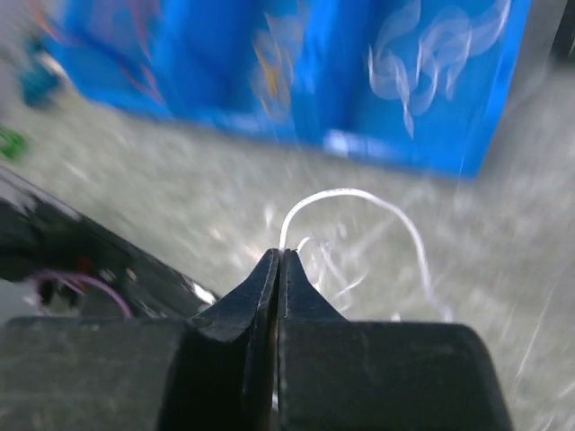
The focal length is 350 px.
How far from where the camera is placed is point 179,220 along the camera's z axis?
1.478ft

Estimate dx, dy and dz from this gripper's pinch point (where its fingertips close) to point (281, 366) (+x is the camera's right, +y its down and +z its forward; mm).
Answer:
(4, -5, -118)

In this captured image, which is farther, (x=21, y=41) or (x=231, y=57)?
(x=21, y=41)

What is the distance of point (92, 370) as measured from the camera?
0.031 meters

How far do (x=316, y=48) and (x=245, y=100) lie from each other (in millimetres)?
160

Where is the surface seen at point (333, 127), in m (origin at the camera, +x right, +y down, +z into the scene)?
(0.039, -0.088, 0.360)

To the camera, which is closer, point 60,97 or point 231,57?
point 231,57

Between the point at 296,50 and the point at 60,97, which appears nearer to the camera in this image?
the point at 296,50

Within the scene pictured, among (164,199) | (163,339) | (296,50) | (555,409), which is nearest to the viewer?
(163,339)

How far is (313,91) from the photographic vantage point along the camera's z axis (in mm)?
290

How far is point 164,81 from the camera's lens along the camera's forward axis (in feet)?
1.149

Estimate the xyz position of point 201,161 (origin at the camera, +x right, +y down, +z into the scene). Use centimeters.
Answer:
(-11.9, -6.6, 44.7)

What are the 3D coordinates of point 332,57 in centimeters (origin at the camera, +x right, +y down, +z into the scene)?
(3.3, -13.7, 31.0)

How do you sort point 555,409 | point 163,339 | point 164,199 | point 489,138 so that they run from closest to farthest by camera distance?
point 163,339 < point 489,138 < point 555,409 < point 164,199

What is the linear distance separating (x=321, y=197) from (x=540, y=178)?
0.699ft

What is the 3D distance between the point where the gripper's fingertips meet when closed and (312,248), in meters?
0.246

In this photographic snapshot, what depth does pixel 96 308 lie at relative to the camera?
0.477m

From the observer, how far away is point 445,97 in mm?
359

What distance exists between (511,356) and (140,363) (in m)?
0.384

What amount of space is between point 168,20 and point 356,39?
18.6cm

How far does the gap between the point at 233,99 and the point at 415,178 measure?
237 mm

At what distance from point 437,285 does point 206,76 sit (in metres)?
0.332

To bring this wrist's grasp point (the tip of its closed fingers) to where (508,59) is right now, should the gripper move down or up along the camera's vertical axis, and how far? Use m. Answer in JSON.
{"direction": "up", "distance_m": 0.126}

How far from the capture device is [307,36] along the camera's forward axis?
29.2cm

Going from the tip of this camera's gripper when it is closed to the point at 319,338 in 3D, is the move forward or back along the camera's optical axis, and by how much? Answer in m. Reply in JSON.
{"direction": "back", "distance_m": 0.117}

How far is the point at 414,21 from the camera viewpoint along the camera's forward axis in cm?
37.4

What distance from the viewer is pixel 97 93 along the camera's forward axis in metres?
0.433
